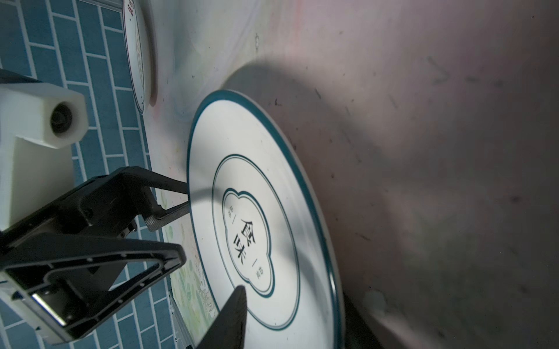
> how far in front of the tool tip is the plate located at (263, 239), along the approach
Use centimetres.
~3.2 cm.
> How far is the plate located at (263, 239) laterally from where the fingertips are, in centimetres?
Left 1.3 cm.
